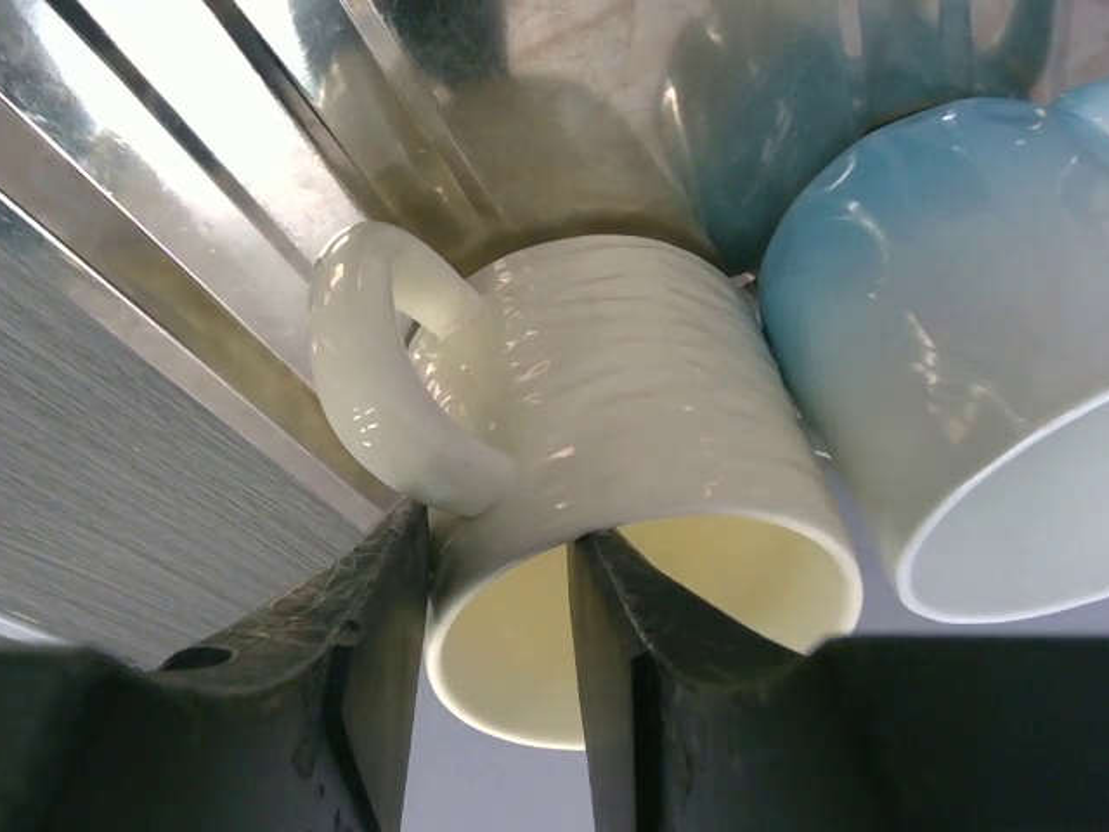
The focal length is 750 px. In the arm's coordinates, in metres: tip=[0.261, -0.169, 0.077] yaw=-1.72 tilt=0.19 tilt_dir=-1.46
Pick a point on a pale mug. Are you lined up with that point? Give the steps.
Pale mug: at (1007, 281)
Where the gripper would land: (451, 310)
Gap right in the picture ≈ 0.093 m
Gap up in the picture ≈ 0.043 m
Picture right, in the arm's axes = (cos(yaw), sin(yaw)) = (cos(-1.72), sin(-1.72)) = (-0.149, -0.989)
Picture up, in the arm's axes = (-sin(yaw), cos(yaw)) = (0.989, -0.149)
Move = gap right · picture right + gap up · picture up = 0.093 · (-0.149, -0.989) + 0.043 · (0.989, -0.149) = (0.029, -0.098) m
Target = tip + move = (0.261, -0.169) + (0.029, -0.098) = (0.290, -0.267) m
Distance to move = √(0.029² + (-0.098)²) = 0.102 m
Lined up (within 0.02 m)? 0.102 ≥ 0.02, so no
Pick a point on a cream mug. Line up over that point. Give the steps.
Cream mug: at (577, 411)
Where the gripper would land: (451, 310)
Gap right in the picture ≈ 0.018 m
Gap up in the picture ≈ 0.018 m (measured in the arm's xy plane; from this camera angle, the point appears below the landing spot)
Picture right, in the arm's axes = (cos(yaw), sin(yaw)) = (cos(-1.72), sin(-1.72)) = (-0.149, -0.989)
Picture up, in the arm's axes = (-sin(yaw), cos(yaw)) = (0.989, -0.149)
Move = gap right · picture right + gap up · picture up = 0.018 · (-0.149, -0.989) + 0.018 · (0.989, -0.149) = (0.015, -0.020) m
Target = tip + move = (0.261, -0.169) + (0.015, -0.020) = (0.276, -0.189) m
Distance to move = √(0.015² + (-0.020)²) = 0.025 m
Lined up already (within 0.02 m)? 0.025 ≥ 0.02, so no
